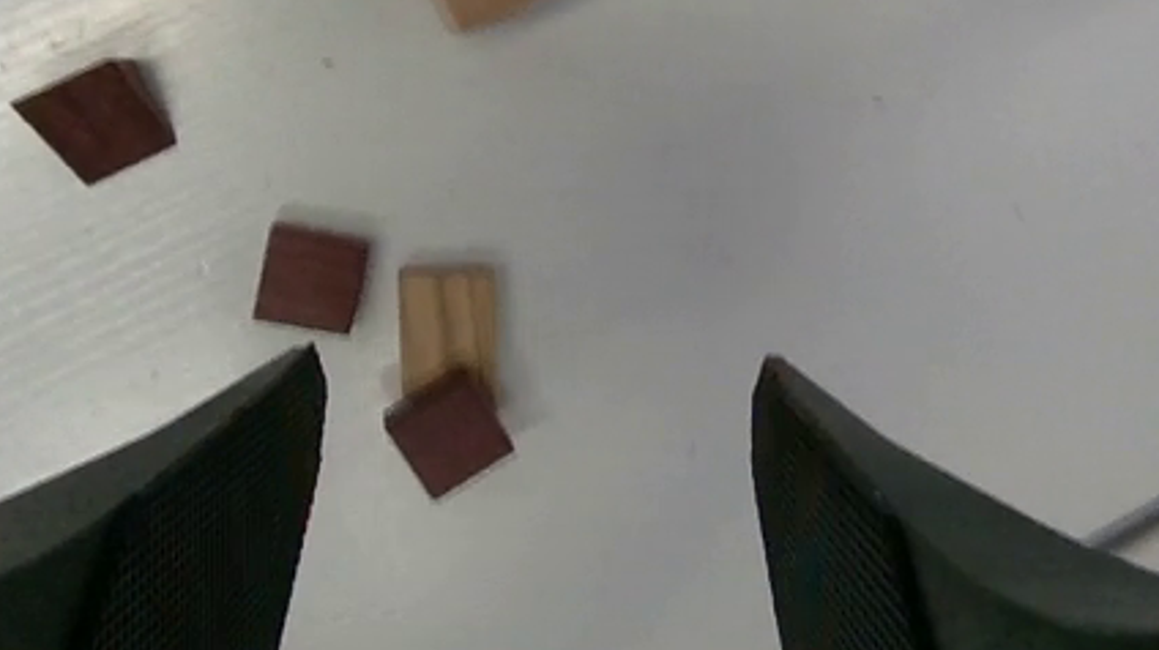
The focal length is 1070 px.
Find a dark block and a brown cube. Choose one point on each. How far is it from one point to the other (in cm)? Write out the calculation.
Dark block: at (446, 430), depth ≈ 32.6 cm
Brown cube: at (99, 121), depth ≈ 30.4 cm
Offset in the image plane ≈ 13.3 cm
Depth offset = 32.6 - 30.4 = 2.2 cm
Distance = √(offset in the image plane² + depth offset²) = √(13.3² + 2.2²) = 13.5 cm
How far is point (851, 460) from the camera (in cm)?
10.3
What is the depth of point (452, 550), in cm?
36.1
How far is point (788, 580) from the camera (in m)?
0.121
